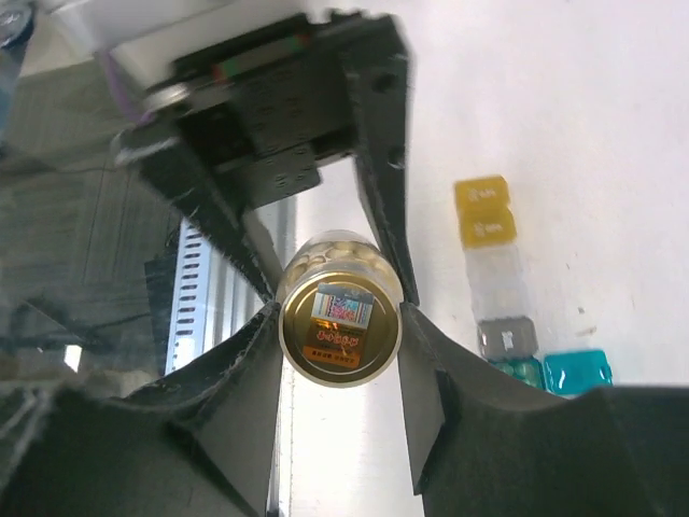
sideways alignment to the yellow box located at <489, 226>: Right by 11.3 cm
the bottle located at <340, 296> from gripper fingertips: 1.9 cm
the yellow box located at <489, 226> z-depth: 32.7 cm
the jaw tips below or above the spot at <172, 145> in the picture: Below
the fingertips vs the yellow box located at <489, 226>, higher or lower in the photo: Lower
